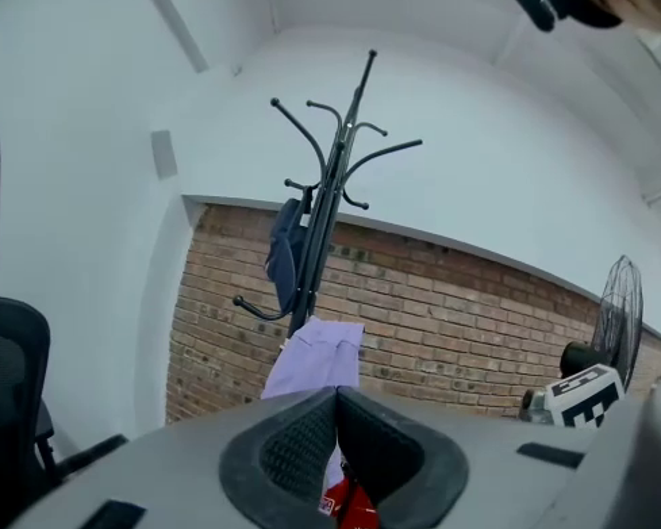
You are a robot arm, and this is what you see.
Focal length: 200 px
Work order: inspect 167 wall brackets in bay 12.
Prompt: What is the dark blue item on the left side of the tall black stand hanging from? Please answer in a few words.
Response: A hook of the coat rack

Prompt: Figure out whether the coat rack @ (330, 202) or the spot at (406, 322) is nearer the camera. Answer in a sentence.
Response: Looking at the spot at (406, 322) and the coat rack @ (330, 202), the camera sits closer to the coat rack @ (330, 202).

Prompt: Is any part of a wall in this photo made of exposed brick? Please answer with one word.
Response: Yes

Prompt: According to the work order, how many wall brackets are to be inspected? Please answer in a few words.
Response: 167 wall brackets

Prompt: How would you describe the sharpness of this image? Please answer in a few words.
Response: Slightly soft and blurry

